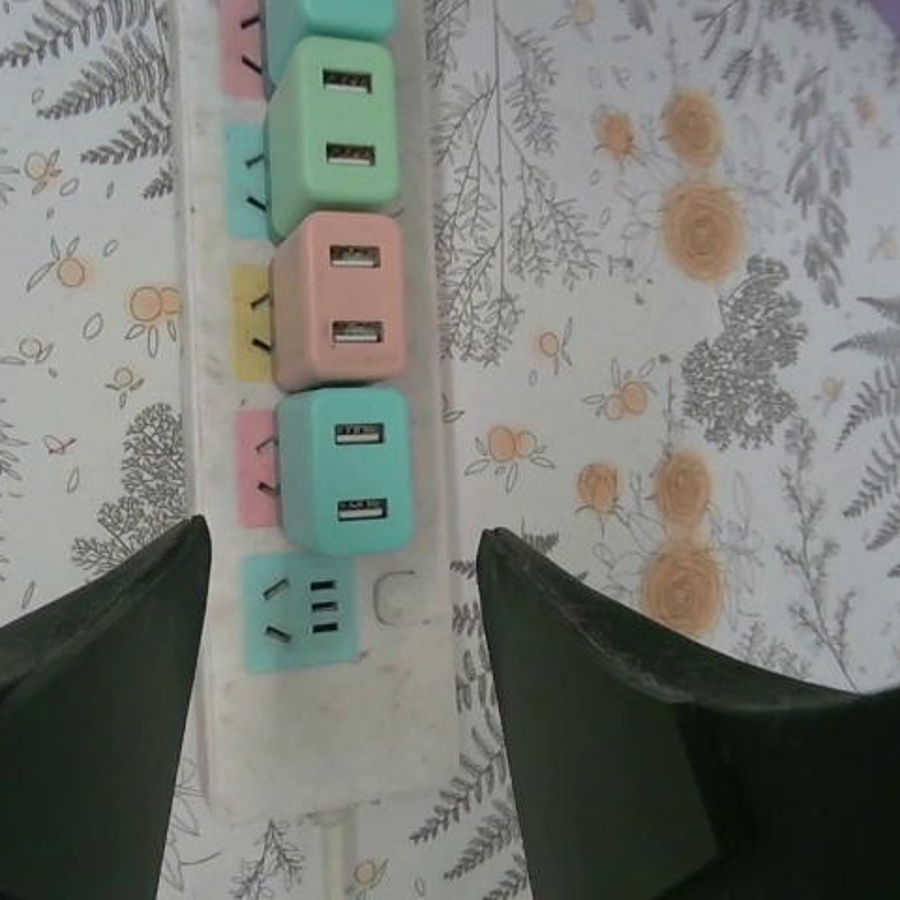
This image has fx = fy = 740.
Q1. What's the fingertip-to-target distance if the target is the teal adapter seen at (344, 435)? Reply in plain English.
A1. About 3.4cm straight-line.

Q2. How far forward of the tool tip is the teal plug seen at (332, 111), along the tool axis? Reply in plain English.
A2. 9.3cm from the fingertips.

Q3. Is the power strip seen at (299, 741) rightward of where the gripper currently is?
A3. No.

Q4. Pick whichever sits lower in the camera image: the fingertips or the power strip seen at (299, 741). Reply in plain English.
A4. The power strip seen at (299, 741) is lower in the camera image.

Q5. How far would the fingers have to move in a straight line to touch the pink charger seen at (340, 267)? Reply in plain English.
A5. Estimated at 6.7cm.

